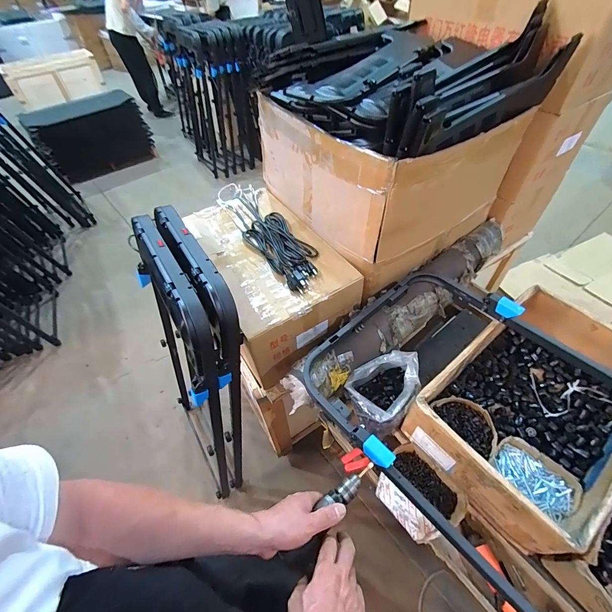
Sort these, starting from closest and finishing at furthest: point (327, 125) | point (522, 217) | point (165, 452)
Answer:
point (327, 125)
point (522, 217)
point (165, 452)

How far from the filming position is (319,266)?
873 mm

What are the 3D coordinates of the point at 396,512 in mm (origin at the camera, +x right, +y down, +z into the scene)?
(197, 448, 693)

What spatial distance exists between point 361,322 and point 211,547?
521 mm

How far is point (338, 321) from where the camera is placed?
876mm

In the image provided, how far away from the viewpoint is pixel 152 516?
0.422 metres

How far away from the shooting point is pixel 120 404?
162.7 cm

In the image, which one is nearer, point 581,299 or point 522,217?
point 522,217

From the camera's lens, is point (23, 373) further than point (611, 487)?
Yes

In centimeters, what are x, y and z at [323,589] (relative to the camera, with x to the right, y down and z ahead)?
(2.4, 38.0, 42.8)

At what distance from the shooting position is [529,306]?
0.892 meters

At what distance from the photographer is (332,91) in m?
0.705

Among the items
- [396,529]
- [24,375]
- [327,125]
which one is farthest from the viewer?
[24,375]

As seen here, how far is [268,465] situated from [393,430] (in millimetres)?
836

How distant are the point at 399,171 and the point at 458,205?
291mm

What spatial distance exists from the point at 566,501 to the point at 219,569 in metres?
0.679

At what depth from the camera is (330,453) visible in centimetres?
141.6

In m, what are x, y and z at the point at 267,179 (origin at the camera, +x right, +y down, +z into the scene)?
(-0.131, -0.432, 1.090)

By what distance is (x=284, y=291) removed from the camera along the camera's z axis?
810mm

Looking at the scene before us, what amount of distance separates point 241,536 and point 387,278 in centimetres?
66.8

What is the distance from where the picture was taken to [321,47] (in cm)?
85.6

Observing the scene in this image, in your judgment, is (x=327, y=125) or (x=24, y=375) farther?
(x=24, y=375)

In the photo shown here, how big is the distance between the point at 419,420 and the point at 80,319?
83.11 inches
